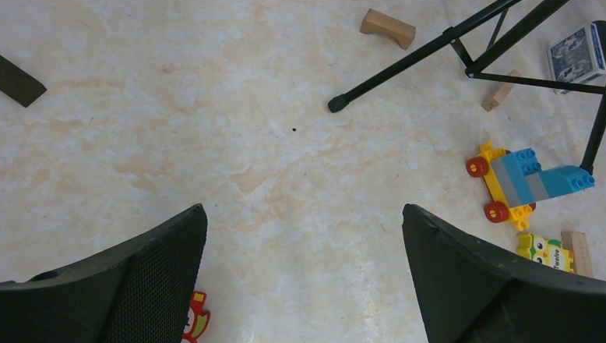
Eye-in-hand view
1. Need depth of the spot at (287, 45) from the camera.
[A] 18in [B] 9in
A
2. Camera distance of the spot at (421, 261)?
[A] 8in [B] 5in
B
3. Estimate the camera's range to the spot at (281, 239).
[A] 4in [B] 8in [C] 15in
C
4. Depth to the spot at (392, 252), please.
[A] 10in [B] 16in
B
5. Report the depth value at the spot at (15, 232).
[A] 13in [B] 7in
A
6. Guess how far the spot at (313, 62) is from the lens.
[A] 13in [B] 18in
B
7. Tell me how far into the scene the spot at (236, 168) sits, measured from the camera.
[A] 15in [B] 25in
A
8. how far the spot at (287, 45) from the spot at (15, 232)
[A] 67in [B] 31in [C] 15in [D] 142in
C
